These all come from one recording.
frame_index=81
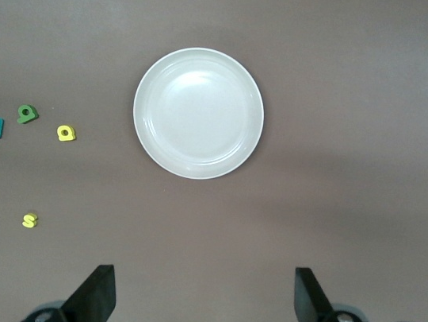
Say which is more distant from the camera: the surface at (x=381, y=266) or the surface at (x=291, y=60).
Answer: surface at (x=381, y=266)
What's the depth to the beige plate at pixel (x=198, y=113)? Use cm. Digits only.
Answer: 48.7
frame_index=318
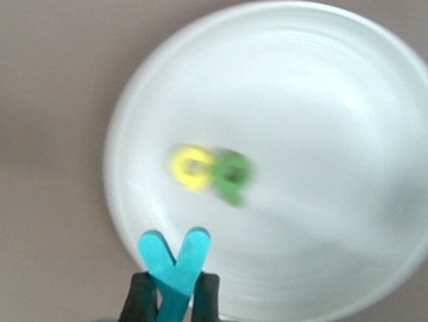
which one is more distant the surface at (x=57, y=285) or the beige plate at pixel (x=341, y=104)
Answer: surface at (x=57, y=285)
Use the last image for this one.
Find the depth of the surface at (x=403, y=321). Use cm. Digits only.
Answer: 33.2
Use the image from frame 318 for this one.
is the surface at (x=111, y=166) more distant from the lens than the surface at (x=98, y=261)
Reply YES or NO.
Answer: NO
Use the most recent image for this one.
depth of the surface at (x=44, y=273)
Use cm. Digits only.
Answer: 32.2
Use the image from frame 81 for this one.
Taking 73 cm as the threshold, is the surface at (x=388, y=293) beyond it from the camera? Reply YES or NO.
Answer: NO
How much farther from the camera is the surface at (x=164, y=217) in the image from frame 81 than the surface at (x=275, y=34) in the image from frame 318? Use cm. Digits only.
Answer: 28.2
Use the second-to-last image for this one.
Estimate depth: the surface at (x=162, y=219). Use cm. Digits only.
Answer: 54.4
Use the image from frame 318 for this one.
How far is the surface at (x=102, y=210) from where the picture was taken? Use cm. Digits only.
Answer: 30.7
